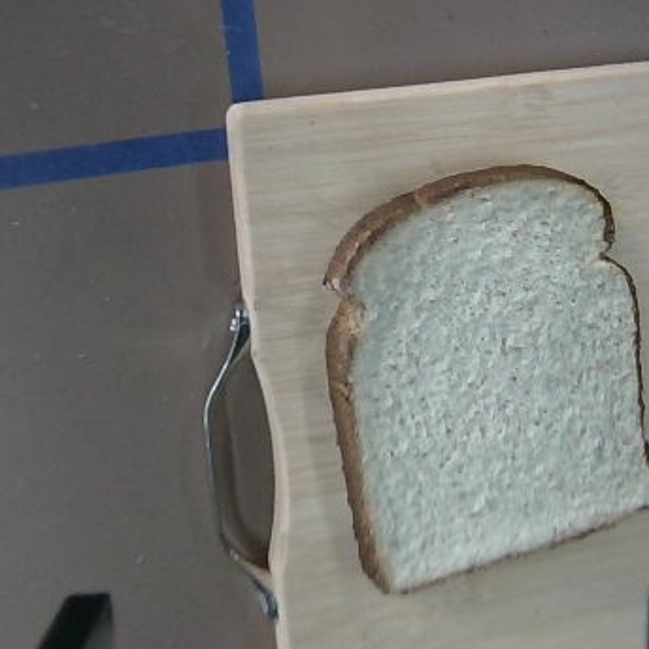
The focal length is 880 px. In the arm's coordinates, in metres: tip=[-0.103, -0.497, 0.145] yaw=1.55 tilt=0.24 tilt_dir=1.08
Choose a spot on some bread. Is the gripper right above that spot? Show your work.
Bread: pixel (483, 344)
Spot straight below the gripper: (261, 387)
Gap right in the picture ≈ 0.073 m
Gap up in the picture ≈ 0.011 m
Picture right, in the arm's axes = (cos(yaw), sin(yaw)) = (cos(1.55), sin(1.55)) = (0.021, 1.000)
Picture up, in the arm's axes = (-sin(yaw), cos(yaw)) = (-1.000, 0.021)
Move = gap right * picture right + gap up * picture up = 0.073 * (0.021, 1.000) + 0.011 * (-1.000, 0.021) = (-0.009, 0.073) m
Target = tip + move = (-0.103, -0.497) + (-0.009, 0.073) = (-0.112, -0.424) m
Length of the move = sqrt((-0.009)^2 + 0.073^2) = 0.074 m
Lined up (within 0.02 m)? 0.074 >= 0.02, so no
